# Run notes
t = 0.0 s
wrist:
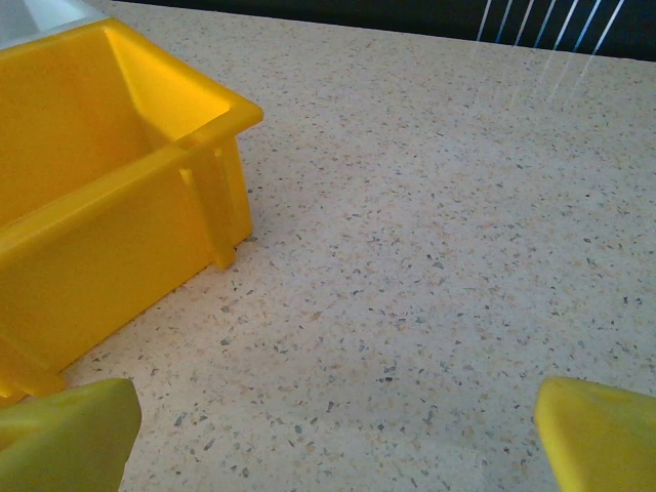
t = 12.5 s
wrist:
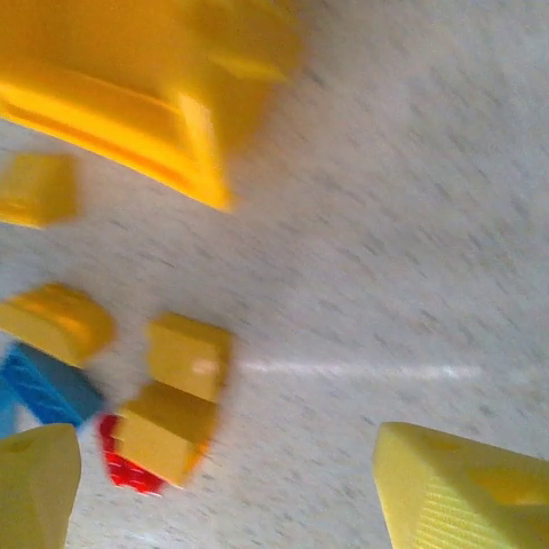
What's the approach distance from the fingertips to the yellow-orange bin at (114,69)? 0.140 meters along the approach axis.
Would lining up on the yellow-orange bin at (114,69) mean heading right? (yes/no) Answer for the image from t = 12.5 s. no
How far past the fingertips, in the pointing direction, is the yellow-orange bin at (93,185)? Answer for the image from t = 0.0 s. 0.060 meters or so.
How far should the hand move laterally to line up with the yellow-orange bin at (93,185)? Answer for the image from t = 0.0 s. Probably 0.080 meters to the left.
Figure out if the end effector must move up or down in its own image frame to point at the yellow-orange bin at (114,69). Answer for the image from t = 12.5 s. Up, toward the yellow-orange bin at (114,69).
